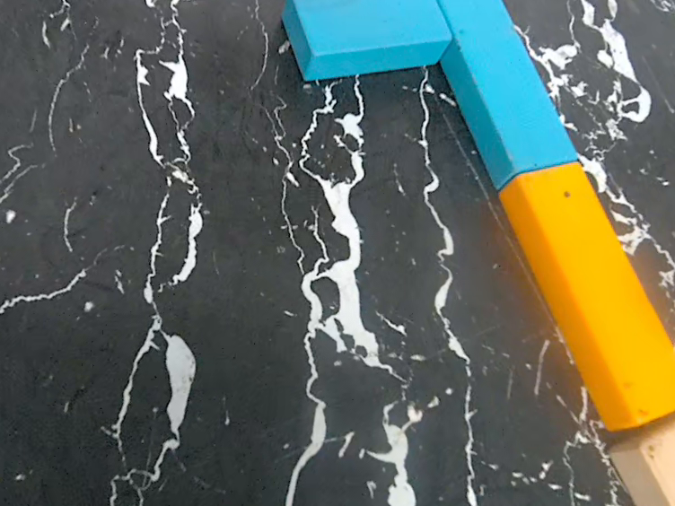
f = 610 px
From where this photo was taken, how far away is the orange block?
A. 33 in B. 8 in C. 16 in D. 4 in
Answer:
B
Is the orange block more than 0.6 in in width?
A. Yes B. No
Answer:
A
